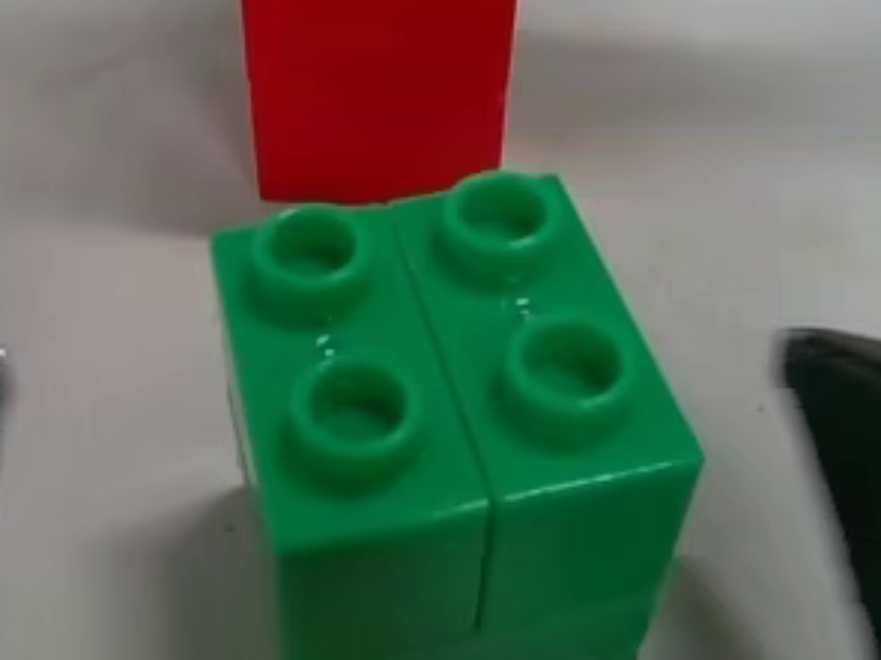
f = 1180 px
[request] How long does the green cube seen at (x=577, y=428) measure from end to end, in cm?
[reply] 3
